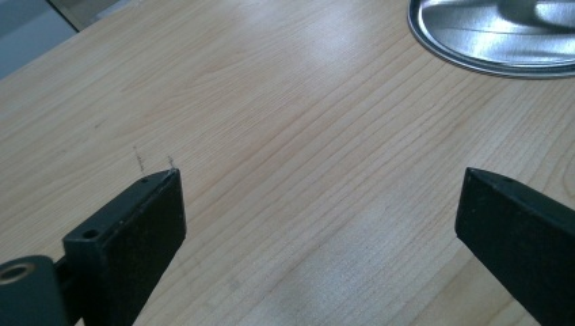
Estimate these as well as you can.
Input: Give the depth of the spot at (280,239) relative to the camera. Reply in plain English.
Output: Roughly 156 mm from the viewpoint.
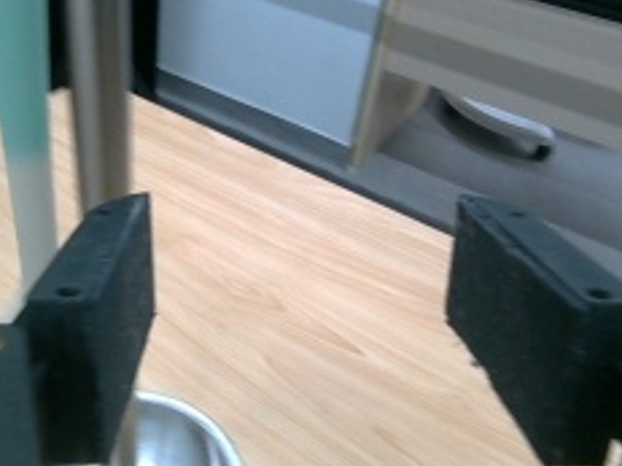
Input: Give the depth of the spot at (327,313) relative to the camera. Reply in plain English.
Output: Roughly 487 mm from the viewpoint.
